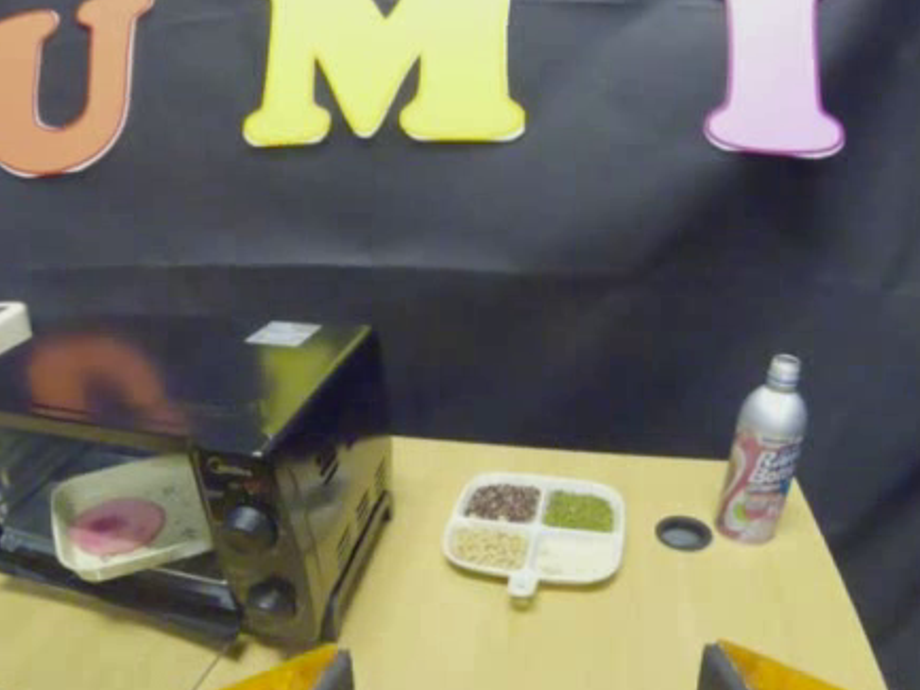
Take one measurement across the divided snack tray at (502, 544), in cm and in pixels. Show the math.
Real span ≈ 15.7 cm
Opposite edges: (447, 527), (622, 548)
Span in the image = √((622 − 447)² + (548 − 527)²) = 176 px
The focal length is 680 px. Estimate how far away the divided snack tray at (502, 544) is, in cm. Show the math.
Depth = focal length × real span ÷ span in the image = 680 × 15.7 ÷ 176 = 60.7 cm
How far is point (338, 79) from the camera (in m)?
0.69
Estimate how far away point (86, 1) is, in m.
0.61
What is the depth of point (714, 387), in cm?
78.5
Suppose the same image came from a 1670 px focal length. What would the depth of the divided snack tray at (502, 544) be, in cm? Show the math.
Depth = focal length × real span ÷ span in the image = 1670 × 15.7 ÷ 176 = 149.0 cm
